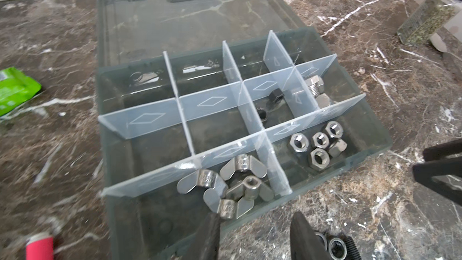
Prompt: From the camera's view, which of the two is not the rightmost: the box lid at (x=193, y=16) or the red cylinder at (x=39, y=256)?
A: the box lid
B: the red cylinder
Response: B

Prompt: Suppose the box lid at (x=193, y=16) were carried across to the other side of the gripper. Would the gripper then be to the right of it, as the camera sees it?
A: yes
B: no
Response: B

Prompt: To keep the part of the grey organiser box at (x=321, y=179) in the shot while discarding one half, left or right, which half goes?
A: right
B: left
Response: B

